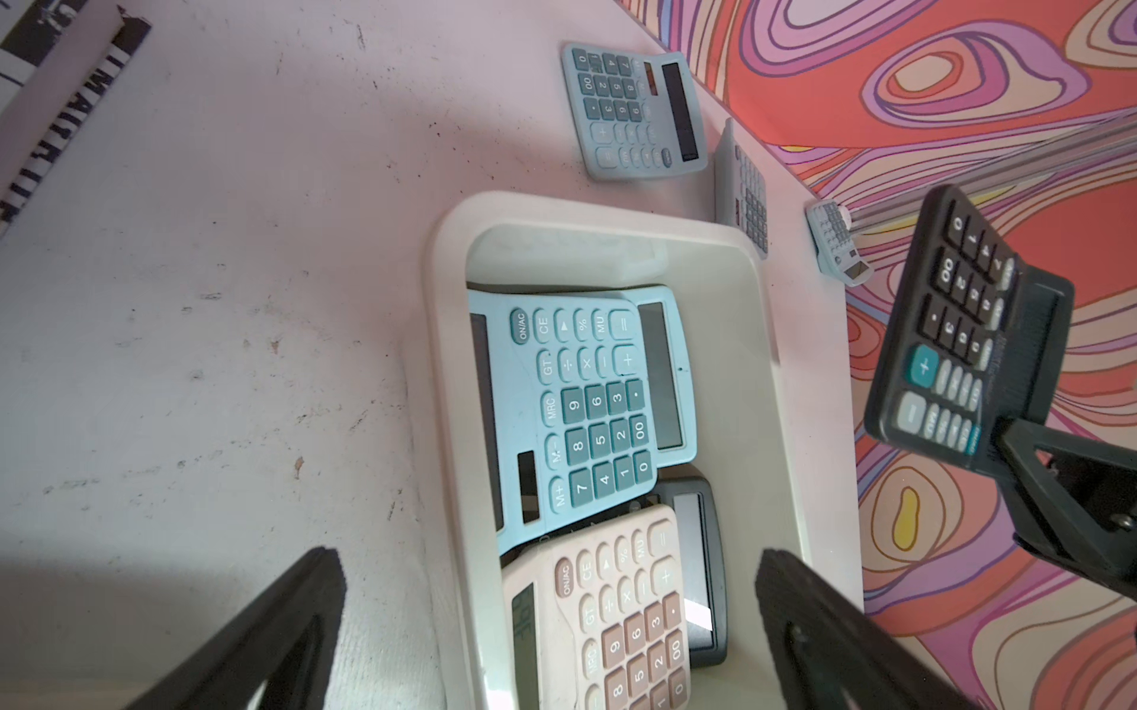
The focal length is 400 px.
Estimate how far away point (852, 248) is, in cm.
70.5
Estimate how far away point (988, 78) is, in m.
0.518
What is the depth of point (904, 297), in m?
0.192
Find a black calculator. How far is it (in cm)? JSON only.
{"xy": [969, 365], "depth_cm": 21.6}
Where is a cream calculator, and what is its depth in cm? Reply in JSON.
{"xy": [594, 587], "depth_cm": 21.8}
